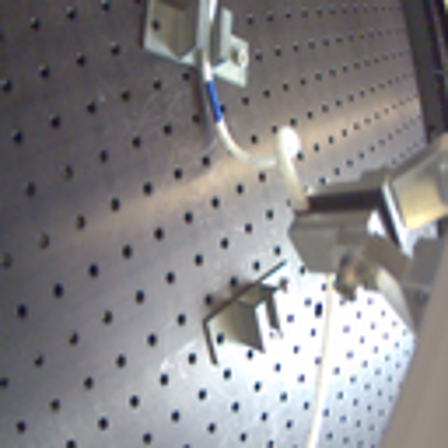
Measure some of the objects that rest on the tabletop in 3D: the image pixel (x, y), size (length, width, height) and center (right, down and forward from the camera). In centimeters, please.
gray metal bracket: [253, 320]; [8.7, 4.5, 2.9]; [3.1, 5.9, 28.6] cm

